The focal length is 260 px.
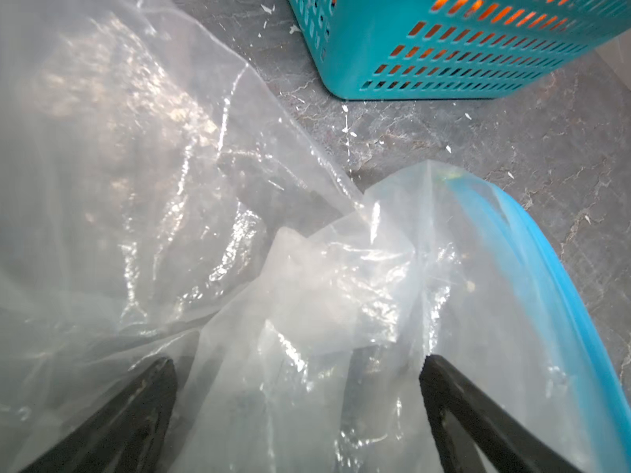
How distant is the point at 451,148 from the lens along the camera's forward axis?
0.204m

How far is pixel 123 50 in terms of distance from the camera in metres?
0.127

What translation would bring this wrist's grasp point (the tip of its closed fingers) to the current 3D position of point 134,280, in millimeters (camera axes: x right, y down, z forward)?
(-64, -31, 2)

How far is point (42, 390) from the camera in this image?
8.2 cm

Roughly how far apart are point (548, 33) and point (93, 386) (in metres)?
0.294

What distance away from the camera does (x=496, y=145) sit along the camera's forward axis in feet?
0.753

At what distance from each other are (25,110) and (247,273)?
0.376 feet

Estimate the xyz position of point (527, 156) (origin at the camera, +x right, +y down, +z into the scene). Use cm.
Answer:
(18.3, -6.6, 24.1)

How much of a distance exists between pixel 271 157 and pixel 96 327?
102 mm

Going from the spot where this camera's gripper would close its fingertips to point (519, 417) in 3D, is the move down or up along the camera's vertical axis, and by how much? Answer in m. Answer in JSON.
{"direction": "down", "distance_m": 0.046}

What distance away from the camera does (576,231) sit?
0.227 metres

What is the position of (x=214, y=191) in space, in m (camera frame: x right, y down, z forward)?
(-0.048, -0.020, 0.121)

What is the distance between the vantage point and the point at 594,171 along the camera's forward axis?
277 mm

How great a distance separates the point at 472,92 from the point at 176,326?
0.860 ft

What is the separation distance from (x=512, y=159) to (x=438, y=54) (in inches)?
4.72

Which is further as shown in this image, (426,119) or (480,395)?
(426,119)

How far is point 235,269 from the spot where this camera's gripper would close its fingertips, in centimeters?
4.9

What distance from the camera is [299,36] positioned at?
0.183 metres

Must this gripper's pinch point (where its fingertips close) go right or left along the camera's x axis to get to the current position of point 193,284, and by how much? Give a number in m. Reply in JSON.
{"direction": "left", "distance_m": 0.045}

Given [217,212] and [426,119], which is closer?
[217,212]

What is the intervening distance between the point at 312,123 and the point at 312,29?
0.210ft

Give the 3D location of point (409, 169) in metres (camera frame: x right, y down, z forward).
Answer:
(0.062, -0.042, 0.179)

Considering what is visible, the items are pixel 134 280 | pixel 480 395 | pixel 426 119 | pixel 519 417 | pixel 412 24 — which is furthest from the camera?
pixel 426 119

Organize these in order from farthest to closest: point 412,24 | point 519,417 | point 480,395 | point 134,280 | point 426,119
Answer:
point 426,119 → point 519,417 → point 412,24 → point 134,280 → point 480,395

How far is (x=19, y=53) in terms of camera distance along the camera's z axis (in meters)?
0.109

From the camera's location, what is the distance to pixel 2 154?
0.310 feet

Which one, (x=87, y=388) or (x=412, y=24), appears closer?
(x=87, y=388)
